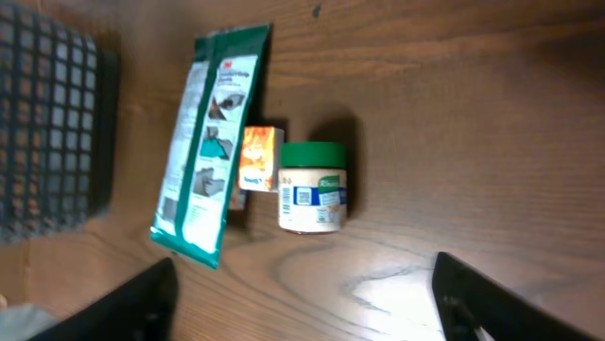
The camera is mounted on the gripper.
If this photo were mirrored left-to-right, would the green packet near 190,219 appear on the left or right of the green lid?
A. left
B. right
B. right

If the barcode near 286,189 were in the middle of the frame, which direction, right or left, would the camera turn to put the green packet near 190,219 there instead?
A. left
B. right
A. left

